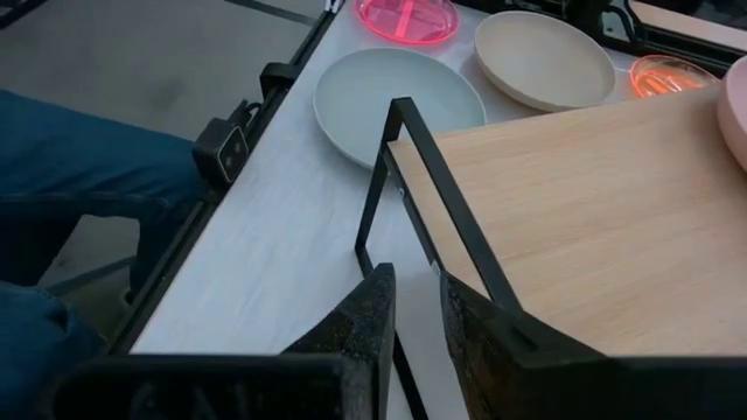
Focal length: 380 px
Input: What vertical offset, in the gripper frame, lies between the dusty-pink plate seen at column 725, row 109 and the gripper's approach axis?
Output: 3.2cm up
Input: How far should you strafe to line up with the dusty-pink plate seen at column 725, row 109?
Output: 22.5cm right
Input: Is the dusty-pink plate seen at column 725, row 109 beyond where the jaws end up after a 9cm advance along their pointing direction? Yes or no?
Output: Yes
